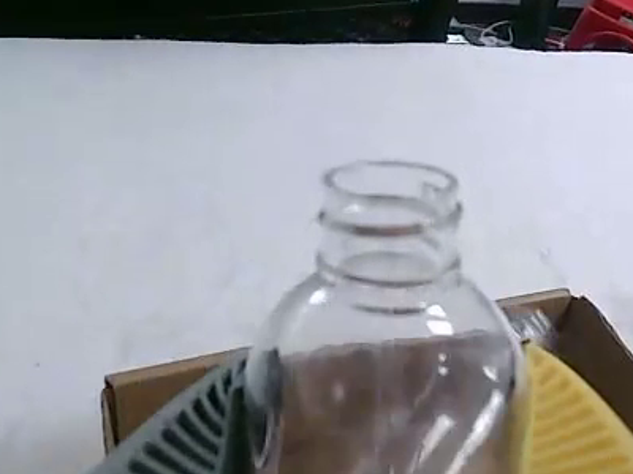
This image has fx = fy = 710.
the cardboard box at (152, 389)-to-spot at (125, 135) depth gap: 17 centimetres
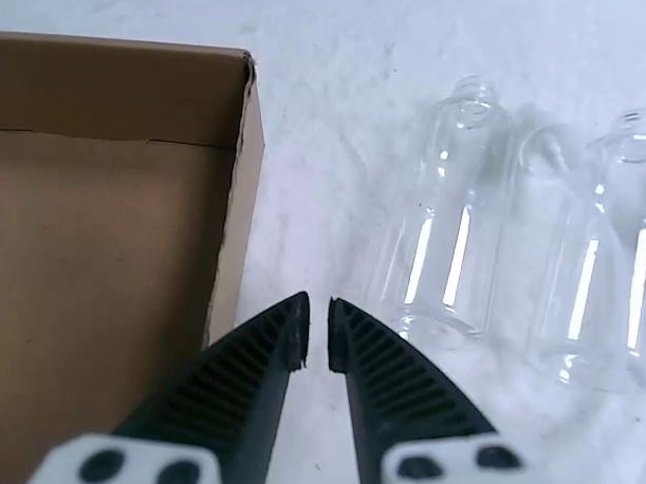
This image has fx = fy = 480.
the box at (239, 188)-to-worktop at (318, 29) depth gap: 8 centimetres
